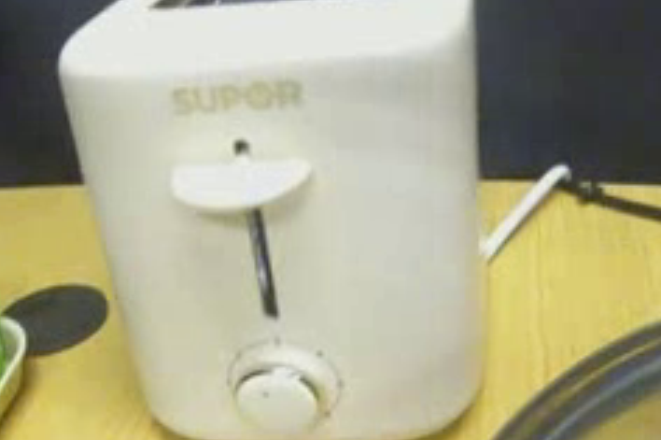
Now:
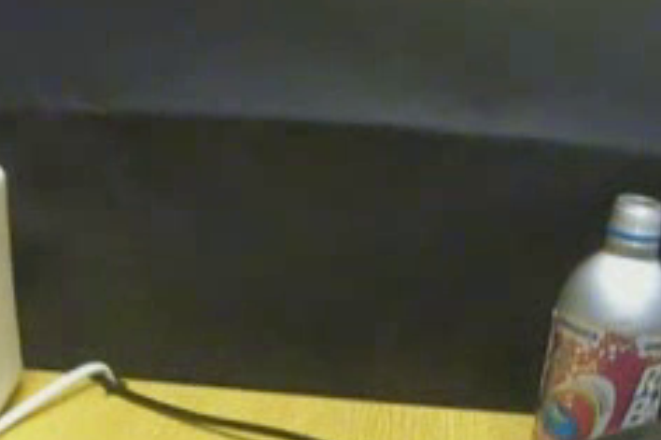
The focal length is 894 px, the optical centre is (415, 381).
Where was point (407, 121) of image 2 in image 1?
out of view
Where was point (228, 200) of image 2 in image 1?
out of view
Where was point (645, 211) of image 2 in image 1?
out of view
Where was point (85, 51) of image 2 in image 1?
out of view
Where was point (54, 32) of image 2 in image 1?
out of view
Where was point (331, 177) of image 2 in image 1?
out of view
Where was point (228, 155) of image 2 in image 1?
out of view
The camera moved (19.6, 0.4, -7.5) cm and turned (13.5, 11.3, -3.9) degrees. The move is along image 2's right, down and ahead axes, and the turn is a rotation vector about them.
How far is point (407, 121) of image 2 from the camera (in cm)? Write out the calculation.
Same point in image 1: out of view, so can't triangulate
Depth ~ 61.0 cm
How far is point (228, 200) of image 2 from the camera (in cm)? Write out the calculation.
Same point in image 1: out of view, so can't triangulate
Depth ~ 62.1 cm
